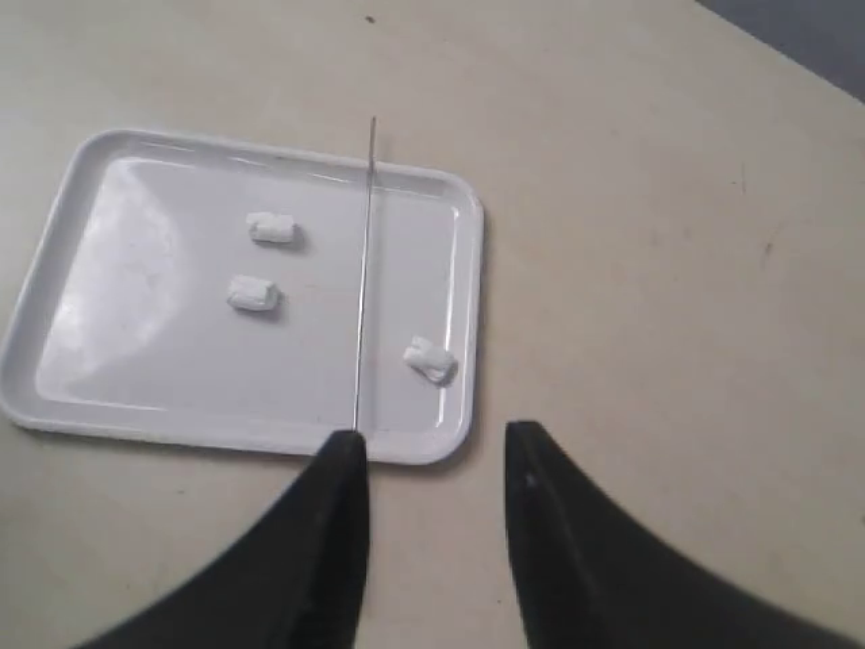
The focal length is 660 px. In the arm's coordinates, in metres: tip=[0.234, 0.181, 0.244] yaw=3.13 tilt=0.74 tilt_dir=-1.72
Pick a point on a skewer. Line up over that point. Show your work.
Skewer: pixel (364, 271)
Where the gripper would land: (362, 536)
Error right in the picture: about -0.007 m
Error up in the picture: about 0.159 m
Picture right, in the arm's axes = (cos(yaw), sin(yaw)) = (cos(3.13), sin(3.13)) = (-1.000, 0.012)
Picture up, in the arm's axes = (-sin(yaw), cos(yaw)) = (-0.012, -1.000)
Move = error right * picture right + error up * picture up = -0.007 * (-1.000, 0.012) + 0.159 * (-0.012, -1.000) = (0.005, -0.159) m
New position = tip + move = (0.234, 0.181) + (0.005, -0.159) = (0.239, 0.022) m
Distance to move = sqrt(0.005^2 + (-0.159)^2) = 0.159 m
Lined up already (within 0.02 m)? 0.159 >= 0.02, so no
